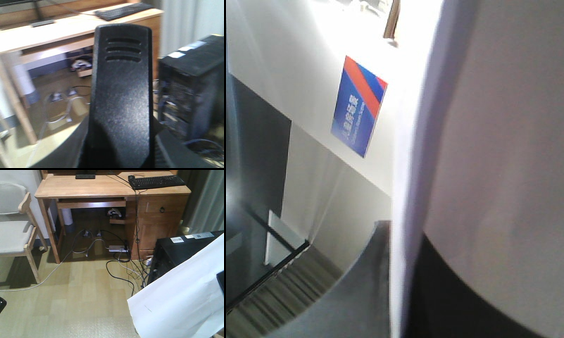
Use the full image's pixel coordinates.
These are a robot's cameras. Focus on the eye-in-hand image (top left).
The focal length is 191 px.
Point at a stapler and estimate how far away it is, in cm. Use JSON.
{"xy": [121, 95], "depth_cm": 10.1}
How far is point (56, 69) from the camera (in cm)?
230.4
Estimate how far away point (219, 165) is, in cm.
116.1
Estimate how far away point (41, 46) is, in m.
1.13
